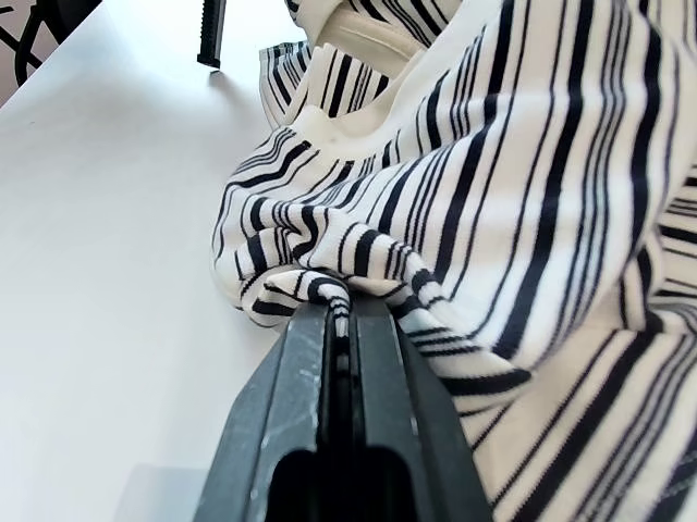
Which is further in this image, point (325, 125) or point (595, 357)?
point (325, 125)

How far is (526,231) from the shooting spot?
0.272 feet

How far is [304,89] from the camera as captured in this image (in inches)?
6.20

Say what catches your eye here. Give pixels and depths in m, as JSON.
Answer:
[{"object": "cloth", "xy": [327, 293], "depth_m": 0.082}]

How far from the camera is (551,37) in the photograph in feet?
0.289

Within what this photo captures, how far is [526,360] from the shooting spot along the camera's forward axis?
7.3 cm

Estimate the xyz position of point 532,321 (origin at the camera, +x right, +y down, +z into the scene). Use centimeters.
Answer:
(4.2, 0.9, 7.5)

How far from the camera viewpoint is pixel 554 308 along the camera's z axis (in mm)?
75

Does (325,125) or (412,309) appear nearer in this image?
(412,309)

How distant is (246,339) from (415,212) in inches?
2.56

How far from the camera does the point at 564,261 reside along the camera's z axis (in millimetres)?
78

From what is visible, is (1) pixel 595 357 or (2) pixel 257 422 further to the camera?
(1) pixel 595 357

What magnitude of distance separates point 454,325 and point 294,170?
0.097 metres

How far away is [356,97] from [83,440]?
16.9 centimetres

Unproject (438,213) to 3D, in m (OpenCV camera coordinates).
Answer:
(0.025, -0.018, 0.092)

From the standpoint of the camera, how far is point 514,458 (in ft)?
0.244

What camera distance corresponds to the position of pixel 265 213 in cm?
11.4

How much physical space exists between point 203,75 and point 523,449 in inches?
12.17
